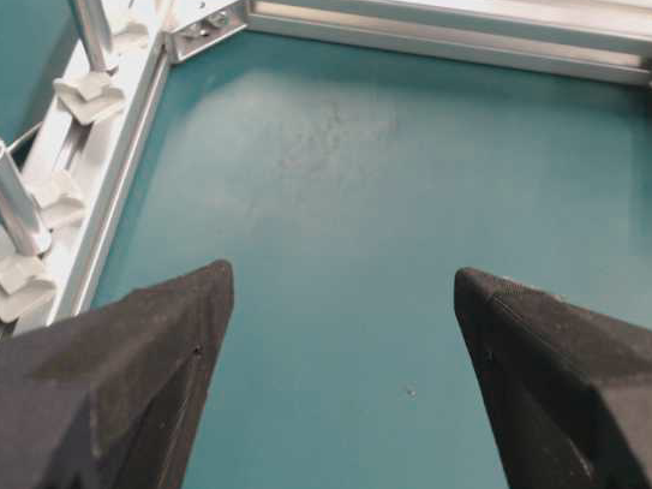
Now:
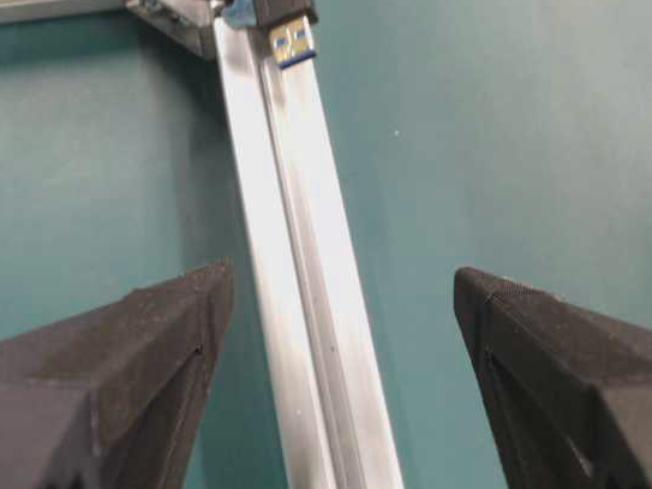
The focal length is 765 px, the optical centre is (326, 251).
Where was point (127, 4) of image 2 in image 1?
[651, 83]
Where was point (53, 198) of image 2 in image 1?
[575, 211]
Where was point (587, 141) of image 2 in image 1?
out of view
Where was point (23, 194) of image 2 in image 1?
[551, 201]
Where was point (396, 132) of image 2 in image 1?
out of view
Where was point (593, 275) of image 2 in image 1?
out of view
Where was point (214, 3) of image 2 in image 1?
out of view
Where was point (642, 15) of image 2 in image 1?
out of view
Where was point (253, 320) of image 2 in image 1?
out of view
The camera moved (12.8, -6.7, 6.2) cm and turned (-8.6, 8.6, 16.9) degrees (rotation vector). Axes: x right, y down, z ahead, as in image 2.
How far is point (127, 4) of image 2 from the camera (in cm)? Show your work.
Same point in image 1: (651, 83)
Lens distortion: small
Corrected for the turn = (651, 83) rotated by (8.6, -8.6, -16.9) degrees = (459, -103)
Disparity in x = 459 - 127 = 332 px
Pixels from centre = 459 - 326 = 133 px
Depth = (focal length * move right - pixels from centre * move ahead) / disparity = (765 * 12.8 - 133 * 6.2) / 332 = (9792 - 824.6) / 332 = 8967.4 / 332 = 27.0 cm
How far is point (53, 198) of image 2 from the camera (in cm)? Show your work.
Same point in image 1: (575, 211)
Lens distortion: small
Corrected for the turn = (575, 211) rotated by (8.6, -8.6, -16.9) degrees = (420, 45)
Disparity in x = 420 - 53 = 367 px
Pixels from centre = 420 - 326 = 94 px
Depth = (focal length * move right - pixels from centre * move ahead) / disparity = (765 * 12.8 - 94 * 6.2) / 367 = (9792 - 582.8) / 367 = 9209.2 / 367 = 25.1 cm
